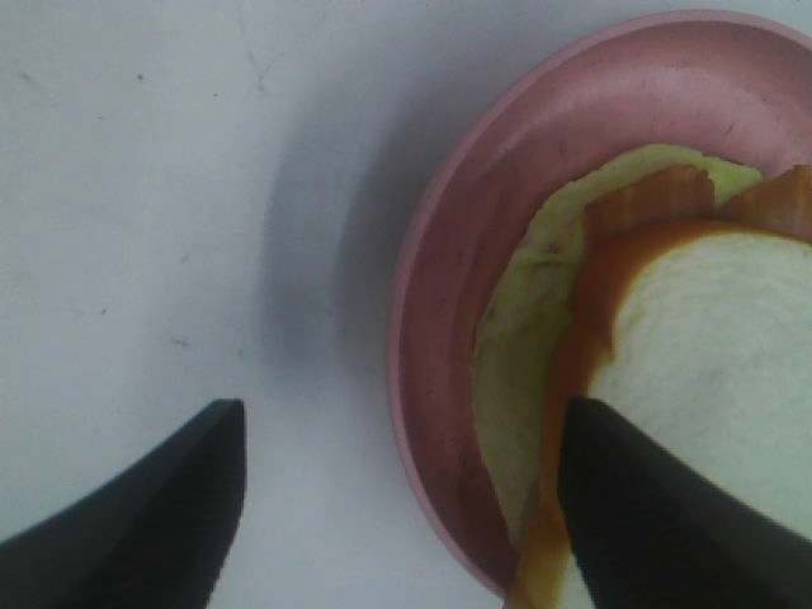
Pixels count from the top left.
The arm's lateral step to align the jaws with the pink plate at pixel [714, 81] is 11 cm to the right.
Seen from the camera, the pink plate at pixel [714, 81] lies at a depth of 22 cm.
